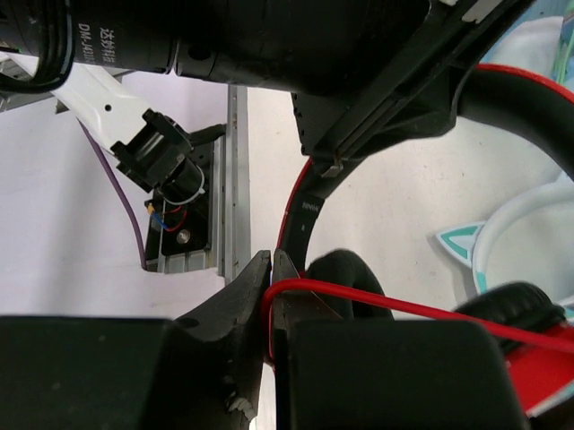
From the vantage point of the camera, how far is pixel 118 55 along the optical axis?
97mm

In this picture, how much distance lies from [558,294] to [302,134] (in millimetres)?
325

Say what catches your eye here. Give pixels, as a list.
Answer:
- thin red cable (404, 307)

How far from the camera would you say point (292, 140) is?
1.636 feet

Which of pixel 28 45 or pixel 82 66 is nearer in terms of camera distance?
pixel 28 45

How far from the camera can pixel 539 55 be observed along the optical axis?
0.446 m

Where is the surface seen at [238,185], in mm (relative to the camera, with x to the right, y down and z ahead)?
(-72, -50, 513)

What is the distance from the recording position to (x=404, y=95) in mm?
128

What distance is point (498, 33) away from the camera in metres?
0.108

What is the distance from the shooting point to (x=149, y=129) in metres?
0.374

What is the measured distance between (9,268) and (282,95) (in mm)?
511

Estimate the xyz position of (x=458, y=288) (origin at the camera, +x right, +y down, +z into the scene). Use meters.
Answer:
(0.176, 0.070, 0.358)

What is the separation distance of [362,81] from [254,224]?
1.158 ft

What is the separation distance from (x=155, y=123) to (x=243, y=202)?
0.165m

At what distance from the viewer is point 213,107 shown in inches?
22.58

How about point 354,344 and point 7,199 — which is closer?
point 354,344

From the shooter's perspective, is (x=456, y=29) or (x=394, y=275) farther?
(x=394, y=275)

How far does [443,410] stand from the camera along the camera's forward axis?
0.030 m
